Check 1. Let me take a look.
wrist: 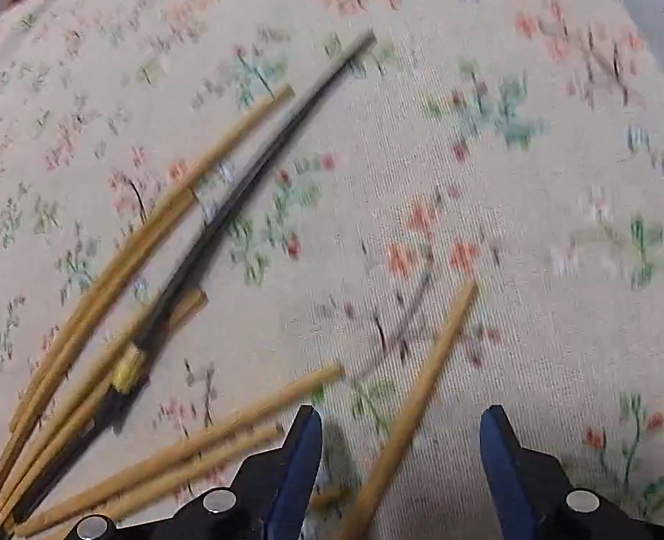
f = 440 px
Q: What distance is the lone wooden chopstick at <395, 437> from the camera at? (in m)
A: 0.12 meters.
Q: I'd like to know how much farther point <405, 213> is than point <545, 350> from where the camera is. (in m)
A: My estimate is 0.03 meters.
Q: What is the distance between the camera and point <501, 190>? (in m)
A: Depth: 0.13 meters.
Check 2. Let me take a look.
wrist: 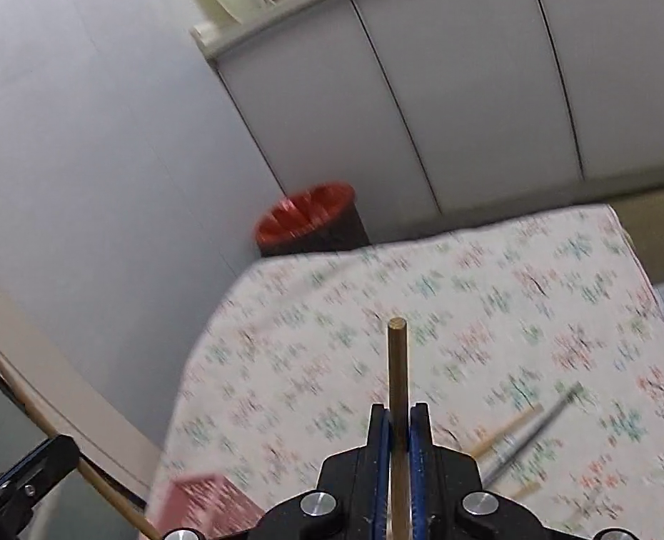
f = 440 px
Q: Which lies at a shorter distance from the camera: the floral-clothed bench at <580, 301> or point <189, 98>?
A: The closer one is the floral-clothed bench at <580, 301>.
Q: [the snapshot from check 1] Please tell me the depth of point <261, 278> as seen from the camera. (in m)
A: The camera is 0.16 meters from point <261, 278>.
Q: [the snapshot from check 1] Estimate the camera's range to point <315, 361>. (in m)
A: 0.14 meters.
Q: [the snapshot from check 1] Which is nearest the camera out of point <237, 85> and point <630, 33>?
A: Point <630, 33>, it seems.
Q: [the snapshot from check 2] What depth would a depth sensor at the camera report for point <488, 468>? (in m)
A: About 0.33 meters.
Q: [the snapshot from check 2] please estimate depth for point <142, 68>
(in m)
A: 0.83 meters or so.
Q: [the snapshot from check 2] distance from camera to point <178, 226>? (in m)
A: That's 0.87 meters.
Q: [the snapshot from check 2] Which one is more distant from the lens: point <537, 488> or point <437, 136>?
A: It's point <437, 136>.
